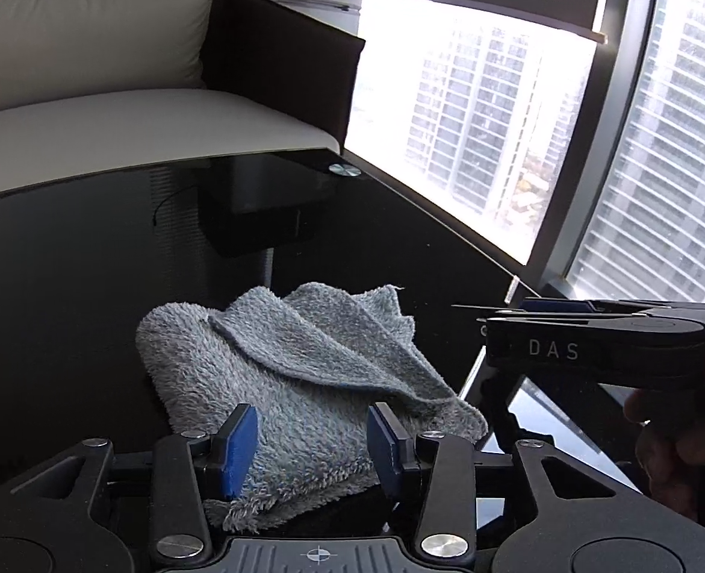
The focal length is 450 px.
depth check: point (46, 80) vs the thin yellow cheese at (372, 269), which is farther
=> not found
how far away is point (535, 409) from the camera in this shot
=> 0.255 m
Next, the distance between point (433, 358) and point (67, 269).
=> 0.267 m
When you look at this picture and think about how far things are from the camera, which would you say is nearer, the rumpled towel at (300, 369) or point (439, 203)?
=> the rumpled towel at (300, 369)
